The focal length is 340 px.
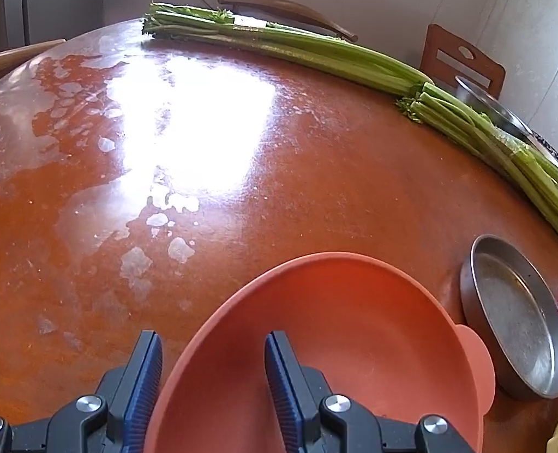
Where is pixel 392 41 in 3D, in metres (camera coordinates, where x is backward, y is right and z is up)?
(-1.183, 0.500, 0.759)

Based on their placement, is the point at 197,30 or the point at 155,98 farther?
the point at 197,30

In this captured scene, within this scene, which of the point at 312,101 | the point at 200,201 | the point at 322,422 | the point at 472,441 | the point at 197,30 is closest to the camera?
the point at 322,422

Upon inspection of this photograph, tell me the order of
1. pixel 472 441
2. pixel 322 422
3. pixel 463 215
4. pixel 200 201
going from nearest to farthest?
1. pixel 322 422
2. pixel 472 441
3. pixel 200 201
4. pixel 463 215

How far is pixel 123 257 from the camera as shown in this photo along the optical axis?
14.6 cm

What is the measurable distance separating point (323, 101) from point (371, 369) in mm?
284

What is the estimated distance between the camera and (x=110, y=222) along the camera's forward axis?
15.7 centimetres

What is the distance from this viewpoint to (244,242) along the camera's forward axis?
17.6 centimetres

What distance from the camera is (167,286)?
0.144 m

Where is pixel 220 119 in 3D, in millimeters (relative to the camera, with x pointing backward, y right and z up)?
(-255, -44, 86)

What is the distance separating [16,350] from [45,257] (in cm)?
4.9

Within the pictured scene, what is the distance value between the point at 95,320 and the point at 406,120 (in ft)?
1.333

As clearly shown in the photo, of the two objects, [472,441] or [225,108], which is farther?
[225,108]

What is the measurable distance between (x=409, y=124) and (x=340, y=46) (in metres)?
0.136

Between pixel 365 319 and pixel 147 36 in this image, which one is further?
pixel 147 36

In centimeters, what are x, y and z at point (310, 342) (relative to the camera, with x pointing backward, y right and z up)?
(-13.7, 1.4, -4.9)

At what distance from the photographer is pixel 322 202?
0.725 ft

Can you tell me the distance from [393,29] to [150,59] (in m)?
1.214

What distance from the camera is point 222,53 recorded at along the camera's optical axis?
37.1 centimetres

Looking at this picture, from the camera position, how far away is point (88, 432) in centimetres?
5.9

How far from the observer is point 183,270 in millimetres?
153

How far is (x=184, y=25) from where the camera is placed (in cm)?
35.8

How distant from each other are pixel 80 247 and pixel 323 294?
4.59 inches
